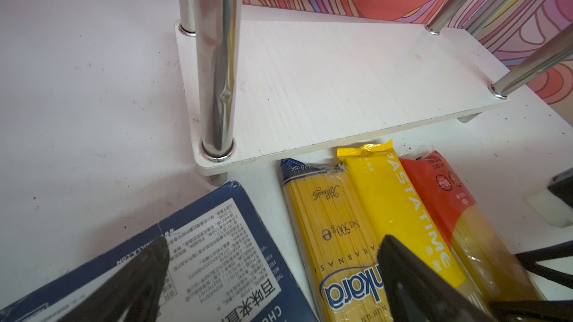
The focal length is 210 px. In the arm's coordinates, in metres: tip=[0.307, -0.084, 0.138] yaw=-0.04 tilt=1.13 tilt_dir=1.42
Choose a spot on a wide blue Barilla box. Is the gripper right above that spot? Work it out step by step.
Wide blue Barilla box: at (217, 255)
Going straight down, the gripper lands at: (251, 266)
Gap right in the picture ≈ -0.022 m
Gap up in the picture ≈ 0.005 m
Picture right, in the arm's axes = (cos(yaw), sin(yaw)) = (cos(-0.04), sin(-0.04)) = (0.999, -0.040)
Picture up, in the arm's axes = (-sin(yaw), cos(yaw)) = (0.040, 0.999)
Move = gap right * picture right + gap up * picture up = -0.022 * (0.999, -0.040) + 0.005 * (0.040, 0.999) = (-0.022, 0.006) m
Goal = tip + move = (0.307, -0.084) + (-0.022, 0.006) = (0.285, -0.078) m
Distance to move = sqrt((-0.022)^2 + 0.006^2) = 0.023 m
Lined up (within 0.02 m)? 0.023 >= 0.02, so no
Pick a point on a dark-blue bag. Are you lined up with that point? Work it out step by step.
Dark-blue bag: at (264, 253)
Going straight down, the gripper lands at: (251, 266)
Gap right in the picture ≈ 0.010 m
Gap up in the picture ≈ 0.007 m
Picture right, in the arm's axes = (cos(yaw), sin(yaw)) = (cos(-0.04), sin(-0.04)) = (0.999, -0.040)
Picture up, in the arm's axes = (-sin(yaw), cos(yaw)) = (0.040, 0.999)
Move = gap right * picture right + gap up * picture up = 0.010 * (0.999, -0.040) + 0.007 * (0.040, 0.999) = (0.010, 0.007) m
Goal = tip + move = (0.307, -0.084) + (0.010, 0.007) = (0.317, -0.077) m
Distance to move = sqrt(0.010^2 + 0.007^2) = 0.012 m
Lined up (within 0.02 m)? 0.012 < 0.02, so yes
